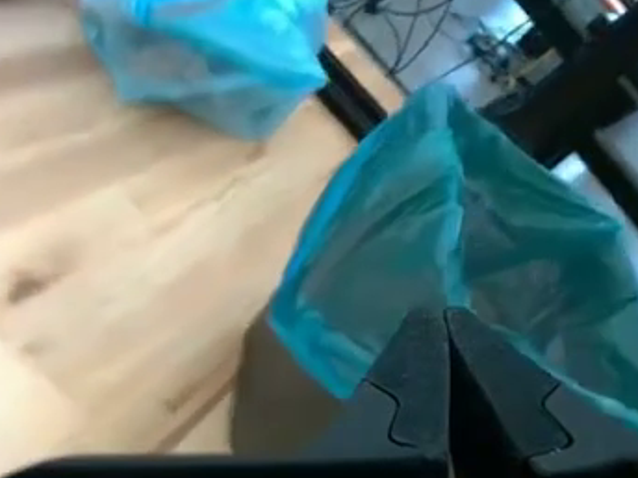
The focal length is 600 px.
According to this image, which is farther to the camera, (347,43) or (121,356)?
(347,43)

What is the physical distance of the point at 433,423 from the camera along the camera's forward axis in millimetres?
64

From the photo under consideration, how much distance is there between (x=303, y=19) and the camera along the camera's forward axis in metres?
0.568

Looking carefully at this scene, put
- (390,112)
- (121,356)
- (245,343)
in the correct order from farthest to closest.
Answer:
(390,112)
(245,343)
(121,356)

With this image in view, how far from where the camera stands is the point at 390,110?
83.5cm

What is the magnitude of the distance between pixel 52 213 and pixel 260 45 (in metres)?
0.218

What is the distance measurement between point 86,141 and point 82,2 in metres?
0.106

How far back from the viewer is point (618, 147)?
92.2 cm

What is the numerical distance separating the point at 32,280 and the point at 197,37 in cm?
23.0

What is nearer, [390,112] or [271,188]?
[271,188]

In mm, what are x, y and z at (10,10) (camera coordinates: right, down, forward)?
(-255, -191, 530)

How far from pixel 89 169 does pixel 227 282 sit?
5.37 inches

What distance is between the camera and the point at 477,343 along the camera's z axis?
0.086m

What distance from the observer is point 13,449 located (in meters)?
0.349

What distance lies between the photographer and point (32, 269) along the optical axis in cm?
41.5

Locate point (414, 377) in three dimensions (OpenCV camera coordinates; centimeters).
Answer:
(1.2, 1.7, 7.5)

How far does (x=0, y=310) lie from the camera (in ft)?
1.274

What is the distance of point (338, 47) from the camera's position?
2.794ft

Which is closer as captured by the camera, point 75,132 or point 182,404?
point 182,404

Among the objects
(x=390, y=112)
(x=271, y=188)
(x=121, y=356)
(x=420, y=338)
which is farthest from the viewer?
(x=390, y=112)

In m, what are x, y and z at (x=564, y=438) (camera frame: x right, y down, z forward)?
(0.025, 0.020, 0.059)

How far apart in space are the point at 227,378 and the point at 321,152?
1.072 feet

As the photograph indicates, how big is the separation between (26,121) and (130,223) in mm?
107
